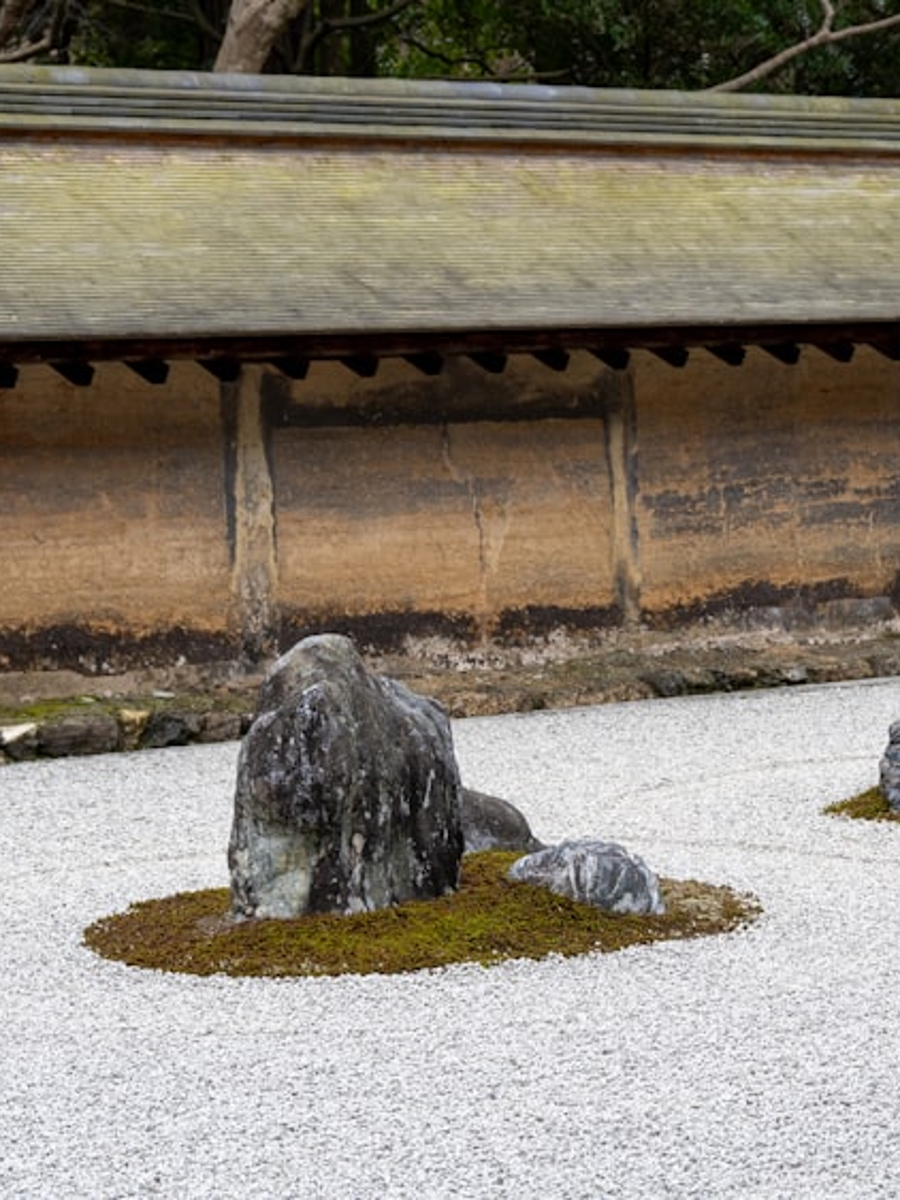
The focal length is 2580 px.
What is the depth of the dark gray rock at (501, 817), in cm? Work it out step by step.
Opposite edges: (465, 845), (544, 845)
Real size ≈ 28.7 cm
Size in the image = 544 - 465 = 79 px
Depth = focal length * real size / size in the image = 2580 * 28.7 / 79 = 937.3 cm
